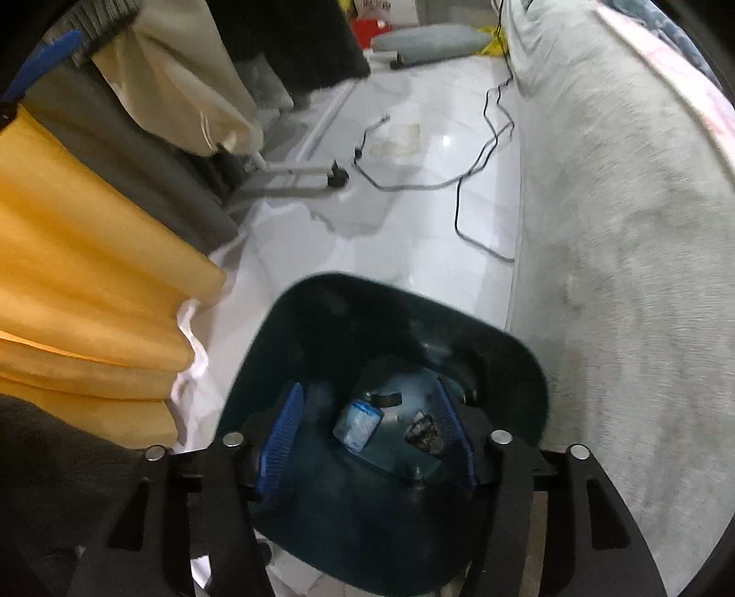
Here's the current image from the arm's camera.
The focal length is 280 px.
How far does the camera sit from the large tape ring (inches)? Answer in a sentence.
There isn't a large tape ring in this view.
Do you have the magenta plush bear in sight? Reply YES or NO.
NO
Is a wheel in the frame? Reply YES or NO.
YES
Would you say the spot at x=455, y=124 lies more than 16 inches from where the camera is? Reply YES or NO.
YES
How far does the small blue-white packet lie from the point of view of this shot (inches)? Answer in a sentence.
It's roughly 16.4 inches from the lens.
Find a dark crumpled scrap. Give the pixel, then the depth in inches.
x=425, y=434, 15.6 inches
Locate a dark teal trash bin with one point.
x=519, y=368
